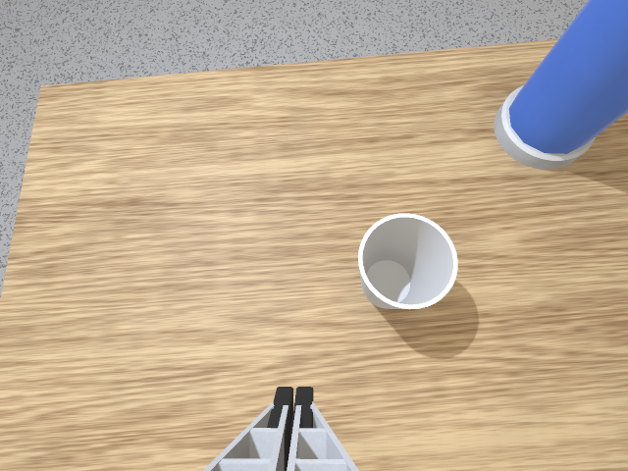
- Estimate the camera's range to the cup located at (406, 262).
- About 32 cm
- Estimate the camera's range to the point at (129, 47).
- About 134 cm
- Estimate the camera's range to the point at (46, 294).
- About 34 cm
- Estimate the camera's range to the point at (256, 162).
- About 37 cm
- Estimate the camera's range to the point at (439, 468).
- About 28 cm
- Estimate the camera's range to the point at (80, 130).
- About 39 cm
